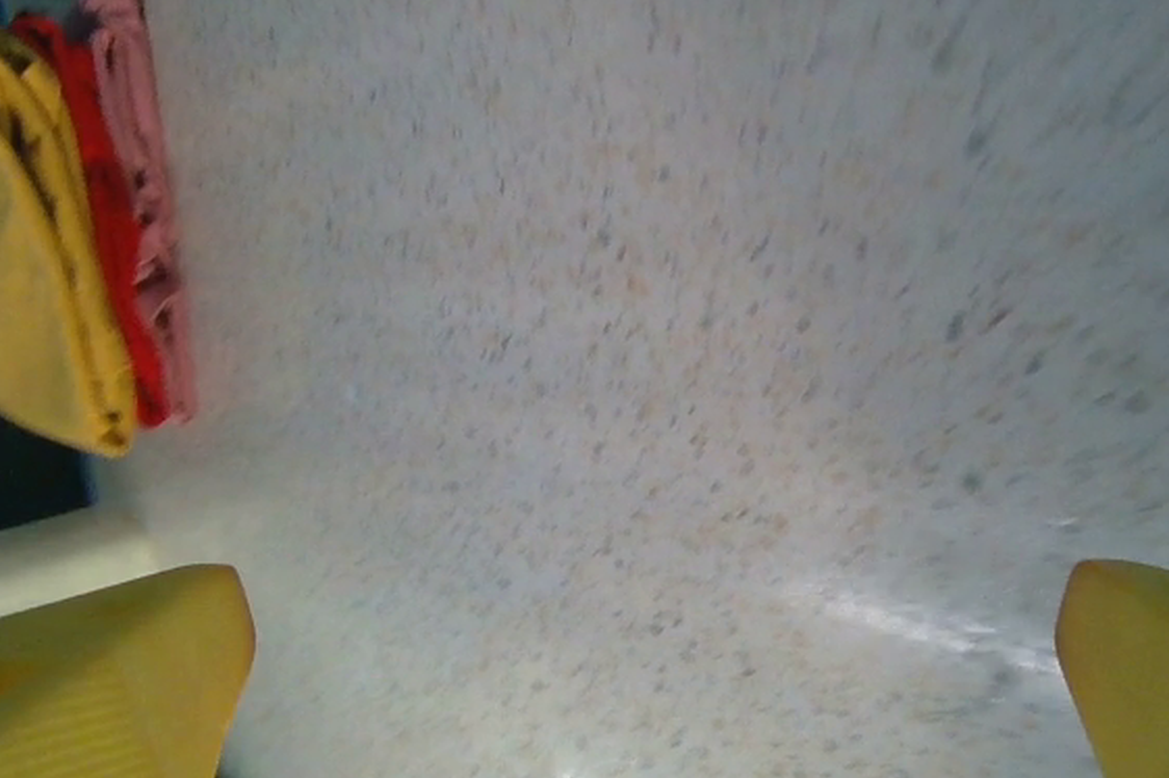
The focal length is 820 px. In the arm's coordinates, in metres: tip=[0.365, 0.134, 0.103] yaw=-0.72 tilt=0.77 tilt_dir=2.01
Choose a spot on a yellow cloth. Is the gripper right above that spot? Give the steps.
Yellow cloth: at (50, 369)
Where the gripper would land: (967, 411)
Offset right in the picture: about -0.434 m
Offset up in the picture: about -0.051 m, after correcting for the viewing angle (in raw pixels, the point is above the landing spot)
Picture right, in the arm's axes = (cos(yaw), sin(yaw)) = (cos(-0.72), sin(-0.72)) = (0.752, -0.659)
Picture up, in the arm's axes = (-sin(yaw), cos(yaw)) = (0.659, 0.752)
Move = offset right * picture right + offset up * picture up = -0.434 * (0.752, -0.659) + (-0.051) * (0.659, 0.752) = (-0.360, 0.248) m
Target = tip + move = (0.365, 0.134) + (-0.360, 0.248) = (0.005, 0.382) m
Length of the move = sqrt((-0.360)^2 + 0.248^2) = 0.437 m
Lined up (within 0.02 m)? 0.437 >= 0.02, so no
